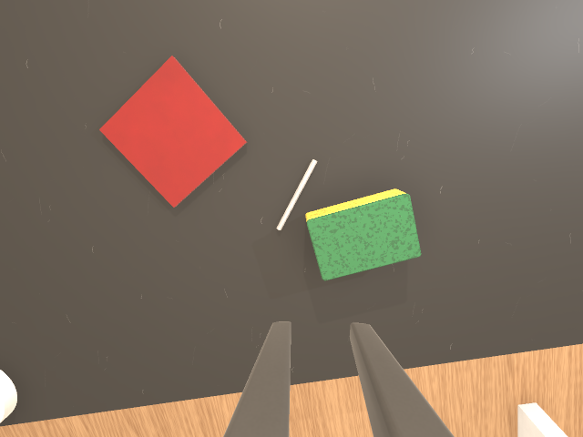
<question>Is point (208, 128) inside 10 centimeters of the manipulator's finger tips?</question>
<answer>no</answer>
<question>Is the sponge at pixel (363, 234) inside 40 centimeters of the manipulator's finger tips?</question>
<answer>yes</answer>
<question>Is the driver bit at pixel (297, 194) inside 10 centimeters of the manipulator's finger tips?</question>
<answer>no</answer>
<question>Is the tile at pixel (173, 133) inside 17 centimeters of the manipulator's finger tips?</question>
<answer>no</answer>
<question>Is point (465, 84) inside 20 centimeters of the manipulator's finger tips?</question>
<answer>no</answer>
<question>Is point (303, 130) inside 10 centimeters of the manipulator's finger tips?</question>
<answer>no</answer>
